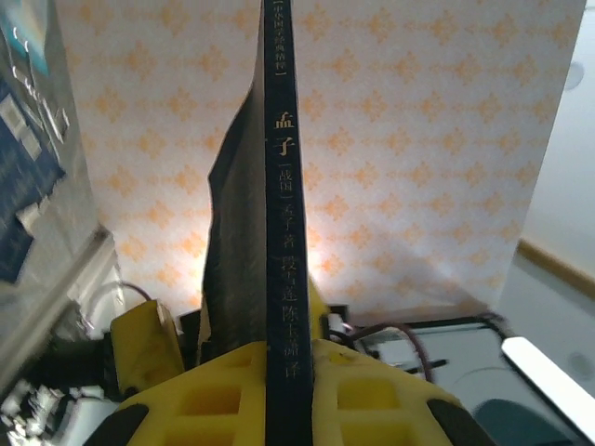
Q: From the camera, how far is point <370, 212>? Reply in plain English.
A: Point <370, 212> sits 81.4 centimetres from the camera.
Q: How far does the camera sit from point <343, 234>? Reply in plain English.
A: From the viewpoint of this photo, point <343, 234> is 82.6 centimetres away.
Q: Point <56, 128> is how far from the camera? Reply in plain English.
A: Relative to the camera, point <56, 128> sits at a depth of 51.1 centimetres.
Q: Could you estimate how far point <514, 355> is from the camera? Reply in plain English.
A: The distance between the camera and point <514, 355> comes out to 81.9 centimetres.
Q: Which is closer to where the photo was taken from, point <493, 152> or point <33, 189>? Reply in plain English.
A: For point <493, 152> versus point <33, 189>, closer to the camera is point <33, 189>.
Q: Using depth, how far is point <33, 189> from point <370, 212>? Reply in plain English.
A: The actual distance between point <33, 189> and point <370, 212> is close to 61.7 centimetres.
